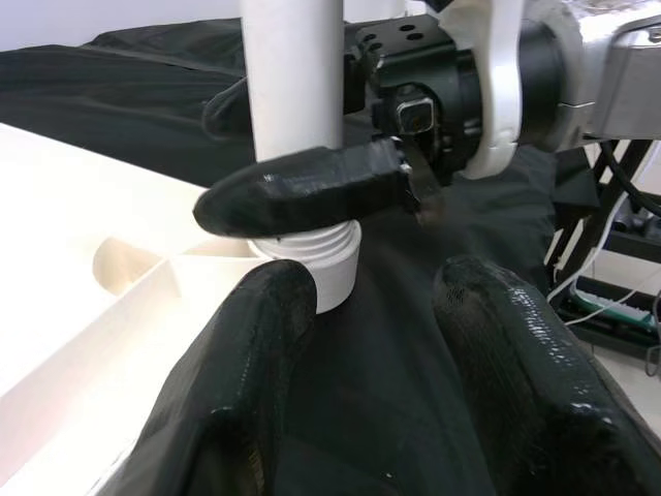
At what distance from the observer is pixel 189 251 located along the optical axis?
8.23 inches

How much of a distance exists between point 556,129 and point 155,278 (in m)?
0.174

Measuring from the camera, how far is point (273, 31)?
0.145 m

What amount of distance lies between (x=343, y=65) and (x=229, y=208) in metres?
0.070

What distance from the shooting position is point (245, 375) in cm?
6.0

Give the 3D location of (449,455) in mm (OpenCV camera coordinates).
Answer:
(46, 82, 166)

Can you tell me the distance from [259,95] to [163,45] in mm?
508

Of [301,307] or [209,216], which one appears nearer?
[301,307]

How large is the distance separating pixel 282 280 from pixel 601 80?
0.135 metres

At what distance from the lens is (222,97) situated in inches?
8.10

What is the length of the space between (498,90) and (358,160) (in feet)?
0.172

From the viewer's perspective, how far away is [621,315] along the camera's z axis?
37.53 inches

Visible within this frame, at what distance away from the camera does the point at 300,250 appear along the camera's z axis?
0.180 m

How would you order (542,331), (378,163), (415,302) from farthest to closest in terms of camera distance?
(415,302)
(378,163)
(542,331)

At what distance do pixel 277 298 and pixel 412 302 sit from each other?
162 mm

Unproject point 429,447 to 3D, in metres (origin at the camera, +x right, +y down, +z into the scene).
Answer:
(0.038, 0.080, 0.167)

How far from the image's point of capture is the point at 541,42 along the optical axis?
5.65 inches

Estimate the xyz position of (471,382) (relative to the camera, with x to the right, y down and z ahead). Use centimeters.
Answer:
(2.5, 2.4, 7.5)

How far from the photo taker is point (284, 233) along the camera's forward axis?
140mm

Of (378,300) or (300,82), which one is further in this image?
(378,300)

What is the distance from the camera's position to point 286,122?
15.6 cm

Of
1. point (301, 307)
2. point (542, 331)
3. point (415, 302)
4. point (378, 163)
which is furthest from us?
point (415, 302)

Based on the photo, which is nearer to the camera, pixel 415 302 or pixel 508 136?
pixel 508 136
